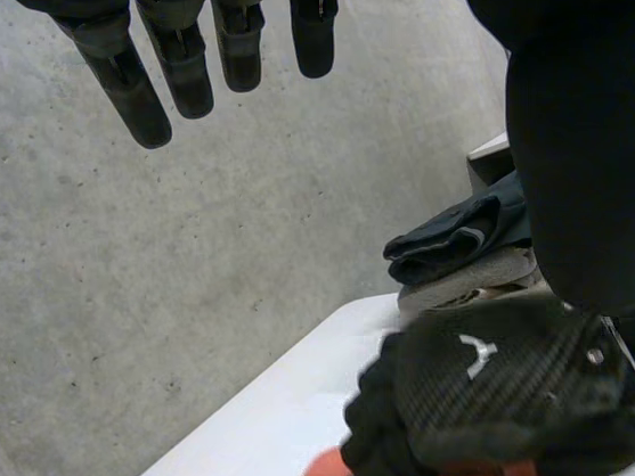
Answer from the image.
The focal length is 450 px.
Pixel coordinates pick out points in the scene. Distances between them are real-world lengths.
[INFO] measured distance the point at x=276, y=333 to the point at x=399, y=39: 113.2 cm
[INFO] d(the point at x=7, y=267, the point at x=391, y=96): 112.4 cm
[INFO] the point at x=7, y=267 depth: 54.1 cm
